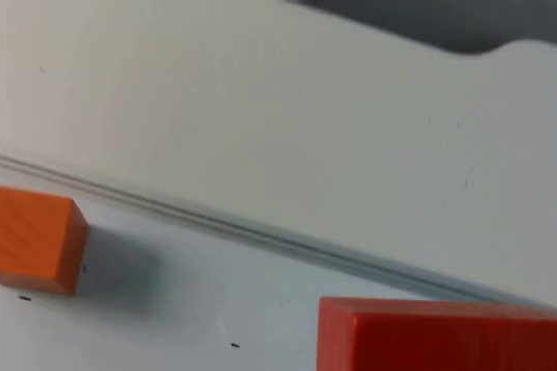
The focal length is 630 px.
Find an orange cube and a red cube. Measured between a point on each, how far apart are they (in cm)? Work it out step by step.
Orange cube: pixel (29, 238), depth ≈ 35.9 cm
Red cube: pixel (439, 364), depth ≈ 10.5 cm
Difference in the image plane ≈ 15.1 cm
Depth difference = 35.9 - 10.5 = 25.4 cm
Distance = sqrt(difference in the image plane^2 + depth difference^2) = sqrt(15.1^2 + 25.4^2) = 29.5 cm
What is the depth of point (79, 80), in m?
0.431
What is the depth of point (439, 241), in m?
0.428
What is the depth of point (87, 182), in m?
0.418
